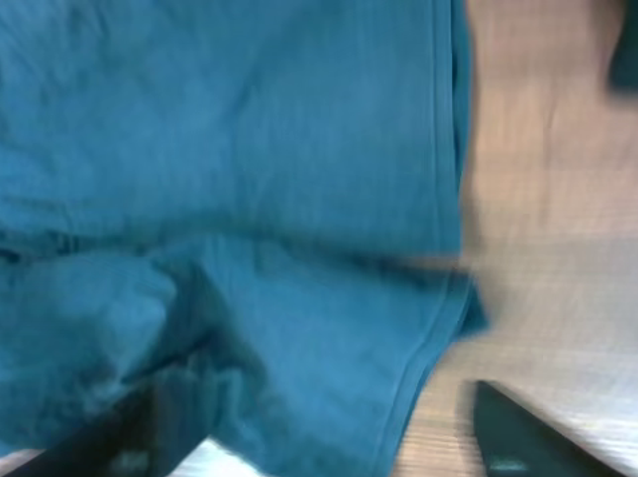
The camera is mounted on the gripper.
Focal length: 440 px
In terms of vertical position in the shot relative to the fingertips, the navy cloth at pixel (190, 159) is further up.
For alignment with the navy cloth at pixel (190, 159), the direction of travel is left.
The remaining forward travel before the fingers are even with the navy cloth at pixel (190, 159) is 0.256 meters.
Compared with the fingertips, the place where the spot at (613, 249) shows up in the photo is higher.
